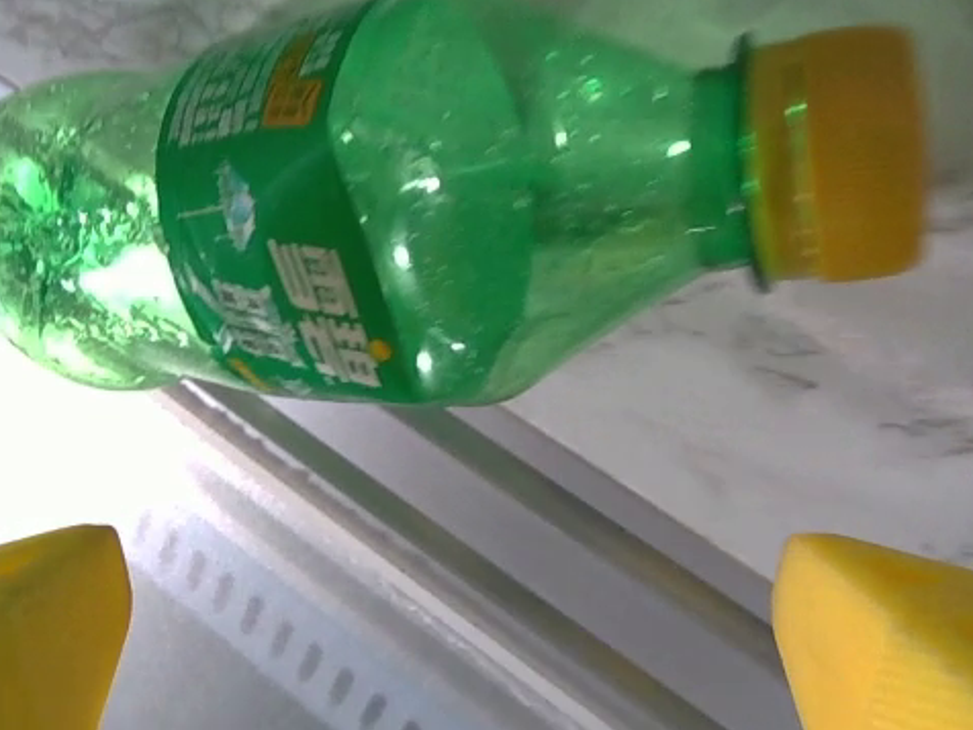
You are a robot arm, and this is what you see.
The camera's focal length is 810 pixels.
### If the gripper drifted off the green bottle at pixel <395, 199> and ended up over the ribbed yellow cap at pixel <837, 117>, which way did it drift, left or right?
right

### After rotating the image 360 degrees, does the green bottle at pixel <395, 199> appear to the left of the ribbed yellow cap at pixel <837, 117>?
yes

